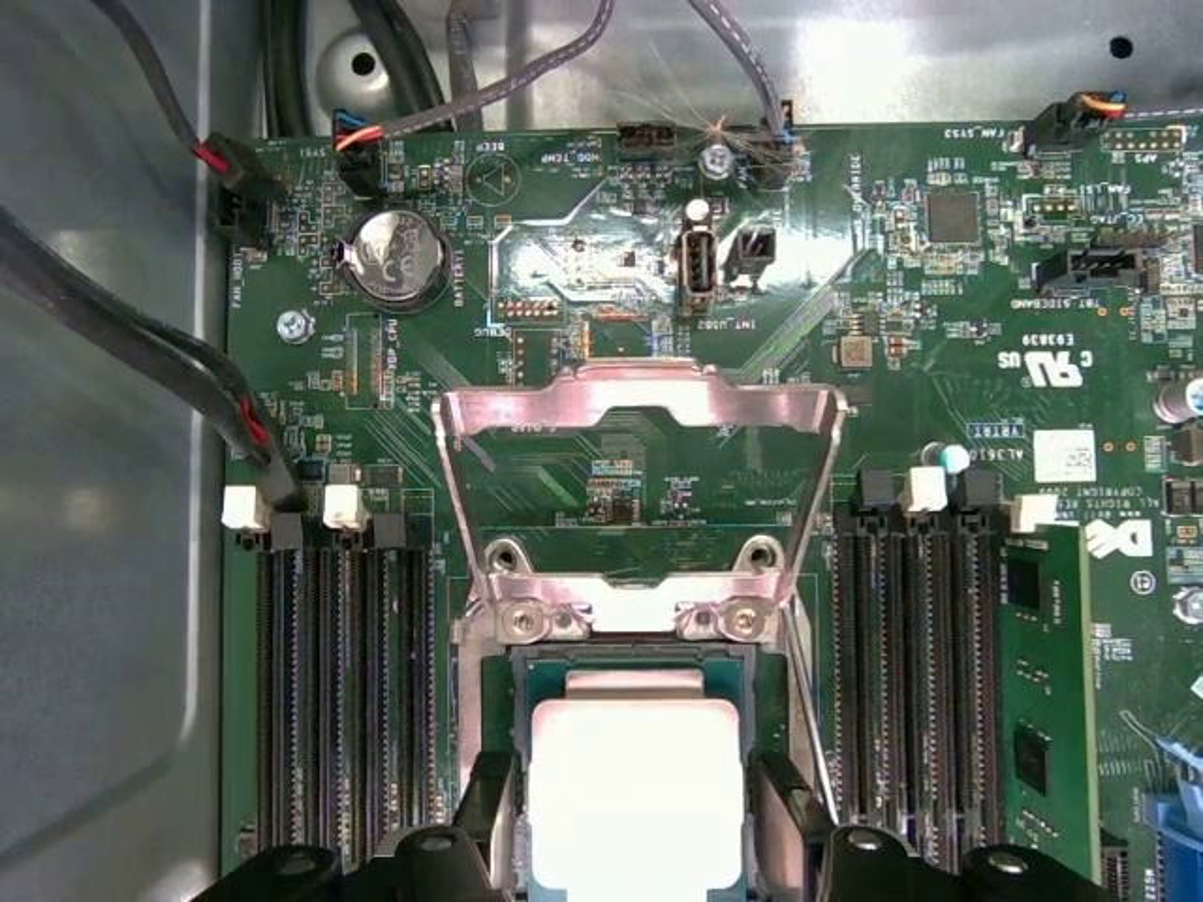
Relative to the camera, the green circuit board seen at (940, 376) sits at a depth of 16.2cm.
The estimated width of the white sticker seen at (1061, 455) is 1.3cm.
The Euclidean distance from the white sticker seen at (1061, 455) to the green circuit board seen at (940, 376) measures 3.1cm.
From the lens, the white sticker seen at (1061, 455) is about 16.0cm away.
